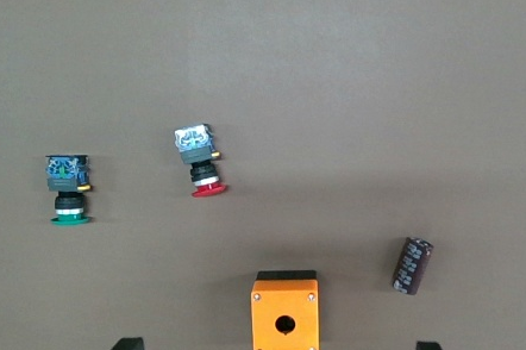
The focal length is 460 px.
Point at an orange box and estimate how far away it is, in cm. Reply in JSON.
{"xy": [283, 295], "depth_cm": 49.7}
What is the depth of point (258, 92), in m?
0.514
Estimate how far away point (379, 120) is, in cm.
52.4
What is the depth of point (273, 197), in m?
0.537
